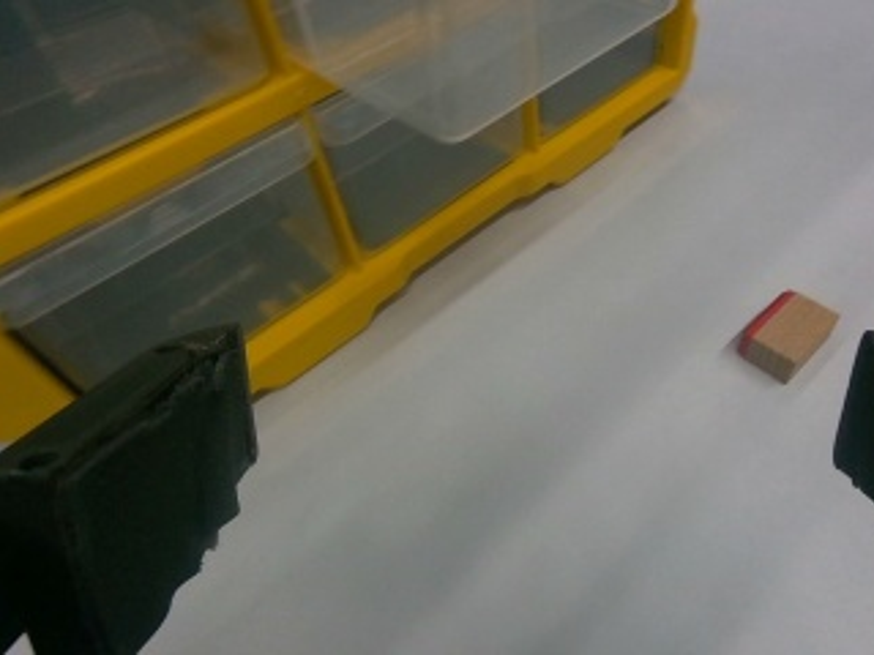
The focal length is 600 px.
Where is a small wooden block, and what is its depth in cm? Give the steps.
Position in the image: (787, 334)
Opposite edges: (761, 370), (810, 297)
Size in the image = √((810 - 761)² + (370 - 297)²) = 88 px
Physical size ≈ 3.9 cm
Depth = focal length × physical size / size in the image = 600 × 3.9 / 88 = 26.6 cm
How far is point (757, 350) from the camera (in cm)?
24.6
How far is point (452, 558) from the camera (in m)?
0.215
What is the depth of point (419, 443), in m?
0.247
